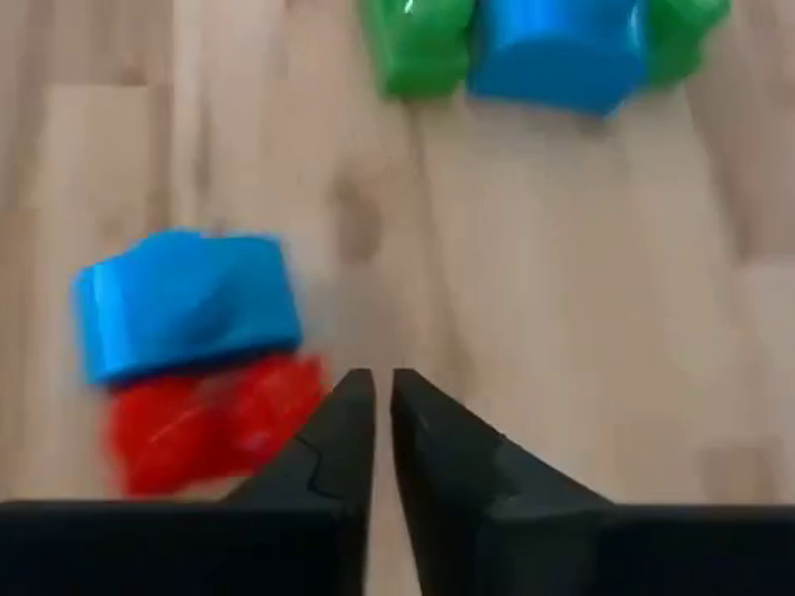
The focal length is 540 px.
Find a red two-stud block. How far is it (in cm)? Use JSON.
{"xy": [202, 427], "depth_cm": 14.3}
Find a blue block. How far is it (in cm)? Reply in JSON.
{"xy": [184, 303], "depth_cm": 14.0}
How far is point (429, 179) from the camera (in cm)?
20.7
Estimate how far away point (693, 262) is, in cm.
21.6
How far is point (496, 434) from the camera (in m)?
0.077
